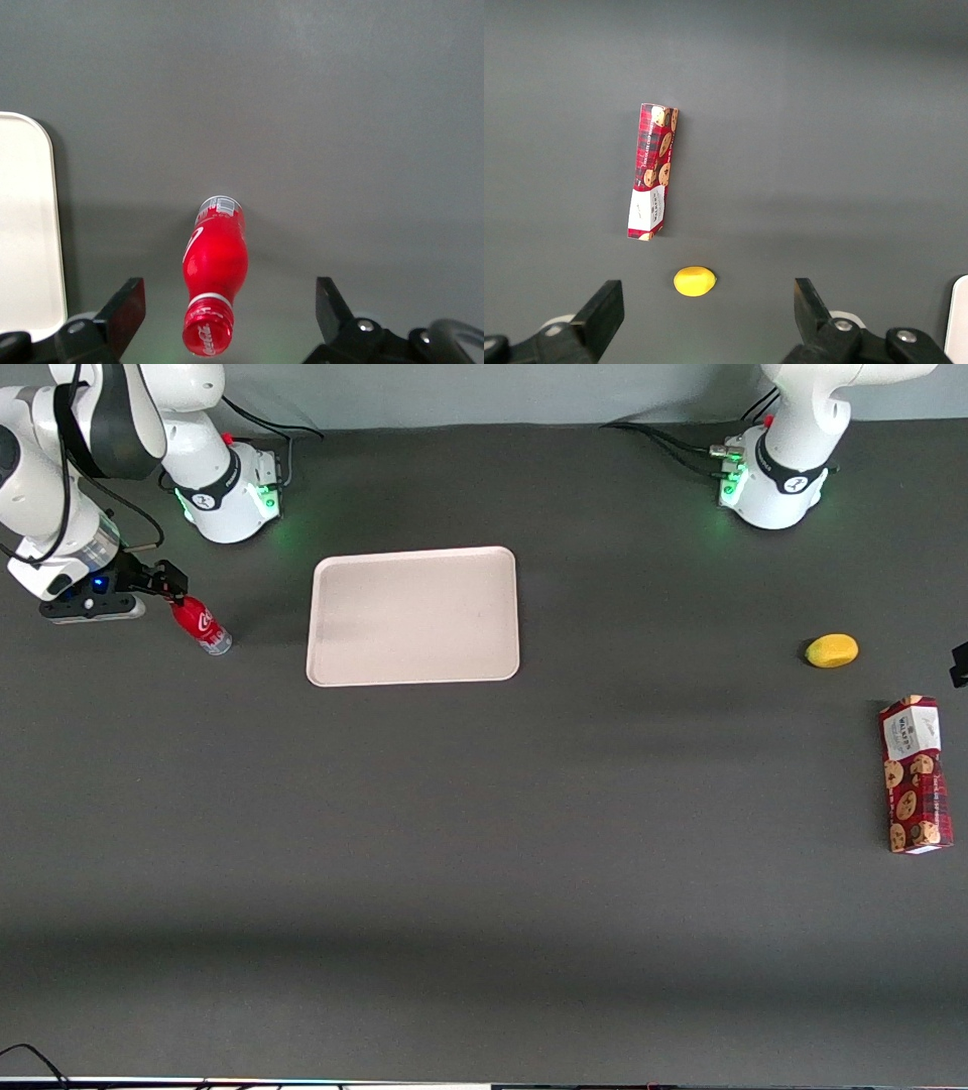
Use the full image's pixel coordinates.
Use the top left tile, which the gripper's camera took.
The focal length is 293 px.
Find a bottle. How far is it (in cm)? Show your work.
Pixel: (214, 279)
Endpoints: (183, 277), (245, 277)
Apparent size = 245 − 183 = 62 px
Physical size ≈ 4.3 cm
Distance = focal length × physical size / apparent size = 293 × 4.3 / 62 = 20.3 cm
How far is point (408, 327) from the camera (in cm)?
38.1
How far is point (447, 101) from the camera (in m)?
0.319
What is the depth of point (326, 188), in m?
0.332
